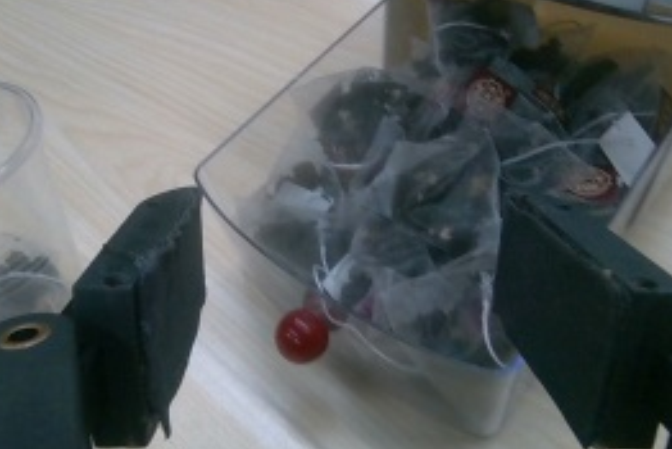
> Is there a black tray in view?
No.
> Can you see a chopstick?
No.
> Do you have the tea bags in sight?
Yes.
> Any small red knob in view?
Yes.
